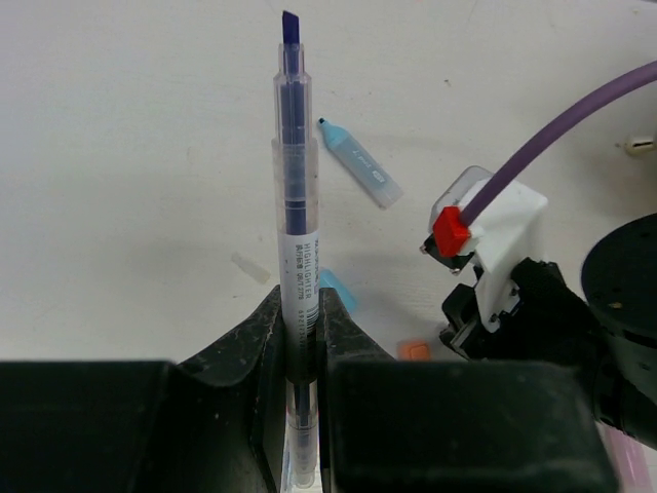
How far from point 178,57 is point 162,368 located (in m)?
0.401

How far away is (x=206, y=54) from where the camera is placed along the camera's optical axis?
1.228 ft

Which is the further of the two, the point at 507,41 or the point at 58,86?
the point at 507,41

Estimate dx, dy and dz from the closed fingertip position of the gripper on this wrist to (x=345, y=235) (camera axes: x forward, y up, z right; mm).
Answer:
(206, 30, 27)

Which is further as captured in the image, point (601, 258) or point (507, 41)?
point (507, 41)

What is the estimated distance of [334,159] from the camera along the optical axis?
1.218 feet

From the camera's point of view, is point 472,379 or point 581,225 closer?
point 472,379

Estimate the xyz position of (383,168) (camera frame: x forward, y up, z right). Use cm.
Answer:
(36.6, 7.4, 5.7)

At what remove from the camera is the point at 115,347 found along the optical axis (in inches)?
11.75

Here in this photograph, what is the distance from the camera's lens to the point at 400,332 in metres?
0.342

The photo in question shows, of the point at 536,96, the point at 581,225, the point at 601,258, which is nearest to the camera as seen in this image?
the point at 601,258

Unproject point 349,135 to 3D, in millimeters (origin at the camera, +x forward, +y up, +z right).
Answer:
(368, 105, 26)

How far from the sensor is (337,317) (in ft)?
0.358

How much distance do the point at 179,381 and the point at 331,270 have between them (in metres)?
0.308

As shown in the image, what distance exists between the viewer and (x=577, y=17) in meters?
0.481

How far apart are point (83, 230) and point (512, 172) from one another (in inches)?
12.01

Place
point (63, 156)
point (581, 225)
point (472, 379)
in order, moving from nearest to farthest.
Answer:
point (472, 379)
point (63, 156)
point (581, 225)

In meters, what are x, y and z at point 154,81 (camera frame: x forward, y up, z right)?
(0.358, 0.151, -0.149)

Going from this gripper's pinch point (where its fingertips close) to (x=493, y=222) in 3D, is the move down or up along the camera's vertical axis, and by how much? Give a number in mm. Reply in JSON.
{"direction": "up", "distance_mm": 30}

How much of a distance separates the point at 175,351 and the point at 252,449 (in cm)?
26.7

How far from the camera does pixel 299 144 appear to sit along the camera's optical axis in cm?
8.6

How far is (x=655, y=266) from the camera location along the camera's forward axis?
13.6cm

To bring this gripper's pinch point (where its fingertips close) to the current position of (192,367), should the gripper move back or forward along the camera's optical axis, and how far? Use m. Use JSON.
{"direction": "back", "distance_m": 0.075}

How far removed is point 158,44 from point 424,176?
0.276 metres

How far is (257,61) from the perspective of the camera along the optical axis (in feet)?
1.255

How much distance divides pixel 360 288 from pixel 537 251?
0.153m

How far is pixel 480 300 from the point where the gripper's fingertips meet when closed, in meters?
0.113
